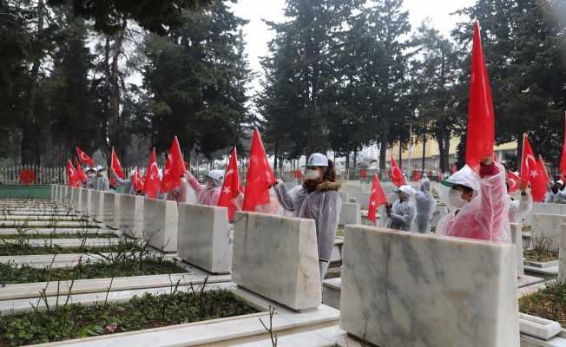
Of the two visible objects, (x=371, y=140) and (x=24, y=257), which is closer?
(x=24, y=257)

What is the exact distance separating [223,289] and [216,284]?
0.92 feet

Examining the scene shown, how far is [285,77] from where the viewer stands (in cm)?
3753

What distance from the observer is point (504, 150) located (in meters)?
47.9

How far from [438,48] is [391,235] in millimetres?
44222

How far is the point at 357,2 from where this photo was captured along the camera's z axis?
1499 inches

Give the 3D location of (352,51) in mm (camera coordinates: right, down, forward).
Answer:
(6129, -10697, 37688)

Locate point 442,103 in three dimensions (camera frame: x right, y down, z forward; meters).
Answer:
(13.53, -5.94, 36.50)

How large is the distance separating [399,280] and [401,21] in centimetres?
4350

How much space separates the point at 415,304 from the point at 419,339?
0.72 ft

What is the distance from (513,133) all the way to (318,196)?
29.0 meters

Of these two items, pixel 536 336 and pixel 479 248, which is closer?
pixel 479 248

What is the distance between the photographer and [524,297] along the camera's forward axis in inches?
207

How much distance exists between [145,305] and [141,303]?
0.34 feet

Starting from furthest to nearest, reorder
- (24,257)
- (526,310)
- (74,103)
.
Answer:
(74,103)
(24,257)
(526,310)

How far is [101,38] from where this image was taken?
30141mm

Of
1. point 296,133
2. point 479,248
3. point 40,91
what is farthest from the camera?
point 296,133

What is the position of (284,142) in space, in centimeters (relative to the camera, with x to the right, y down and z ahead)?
(12, -279, 3894)

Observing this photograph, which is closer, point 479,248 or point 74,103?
point 479,248

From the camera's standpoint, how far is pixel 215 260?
18.8 ft

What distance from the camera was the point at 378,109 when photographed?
40.7 meters

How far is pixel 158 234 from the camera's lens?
7703 mm

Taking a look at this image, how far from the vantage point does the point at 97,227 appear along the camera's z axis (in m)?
10.6
